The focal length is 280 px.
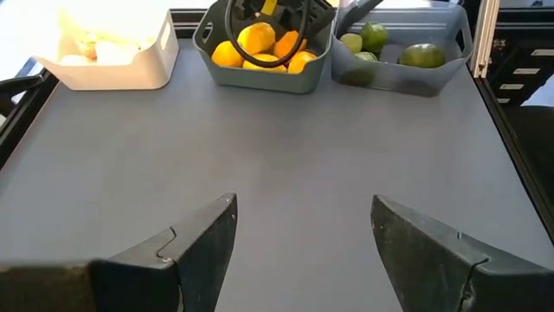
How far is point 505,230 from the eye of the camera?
1.079 feet

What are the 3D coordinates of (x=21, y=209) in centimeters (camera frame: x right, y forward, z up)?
(-33.3, 35.9, -6.5)

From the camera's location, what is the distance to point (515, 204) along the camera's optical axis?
0.346 m

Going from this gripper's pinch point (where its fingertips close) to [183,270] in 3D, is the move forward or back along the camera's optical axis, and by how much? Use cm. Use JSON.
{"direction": "back", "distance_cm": 4.9}

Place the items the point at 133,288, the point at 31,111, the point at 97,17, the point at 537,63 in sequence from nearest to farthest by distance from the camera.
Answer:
the point at 133,288 → the point at 31,111 → the point at 97,17 → the point at 537,63

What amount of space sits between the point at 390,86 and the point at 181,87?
0.342 m

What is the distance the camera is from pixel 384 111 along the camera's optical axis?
0.433 m

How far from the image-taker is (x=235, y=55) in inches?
17.26

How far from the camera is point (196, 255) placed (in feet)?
0.222

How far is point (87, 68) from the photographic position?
1.413 feet

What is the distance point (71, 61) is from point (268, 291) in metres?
0.447

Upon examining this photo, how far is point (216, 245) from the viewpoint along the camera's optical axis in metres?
0.081

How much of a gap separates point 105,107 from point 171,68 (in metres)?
0.125

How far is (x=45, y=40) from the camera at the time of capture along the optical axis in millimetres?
438

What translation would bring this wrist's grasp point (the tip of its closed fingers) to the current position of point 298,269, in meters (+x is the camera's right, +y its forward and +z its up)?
(0.011, 0.201, -0.103)

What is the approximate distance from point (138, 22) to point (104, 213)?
0.343 metres

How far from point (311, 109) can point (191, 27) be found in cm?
29.7

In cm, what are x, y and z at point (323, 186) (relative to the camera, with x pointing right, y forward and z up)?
(5.7, 36.6, -3.6)

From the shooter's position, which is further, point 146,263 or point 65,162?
point 65,162

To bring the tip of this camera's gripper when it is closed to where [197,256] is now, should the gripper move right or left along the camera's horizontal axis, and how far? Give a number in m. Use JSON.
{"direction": "left", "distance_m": 0.030}

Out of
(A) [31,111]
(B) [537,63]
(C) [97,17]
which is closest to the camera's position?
(A) [31,111]

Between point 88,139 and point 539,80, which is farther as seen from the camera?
point 539,80

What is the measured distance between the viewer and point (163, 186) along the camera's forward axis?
1.218ft

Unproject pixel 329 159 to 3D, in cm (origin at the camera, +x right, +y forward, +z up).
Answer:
(6.9, 38.8, -0.1)

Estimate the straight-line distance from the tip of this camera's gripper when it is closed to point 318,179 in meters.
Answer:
0.265

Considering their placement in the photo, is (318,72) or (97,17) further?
(97,17)
